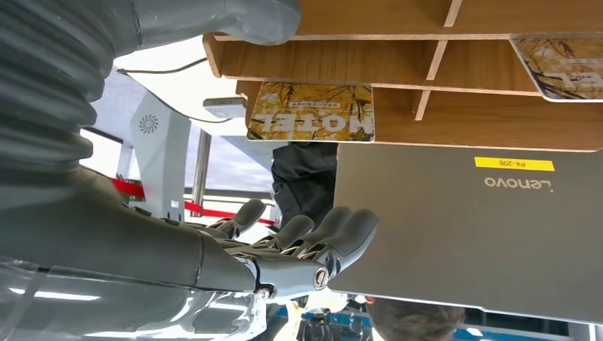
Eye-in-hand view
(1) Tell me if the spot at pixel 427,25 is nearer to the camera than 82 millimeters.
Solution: no
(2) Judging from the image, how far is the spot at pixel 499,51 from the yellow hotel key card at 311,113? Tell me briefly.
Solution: Close to 102 millimeters.
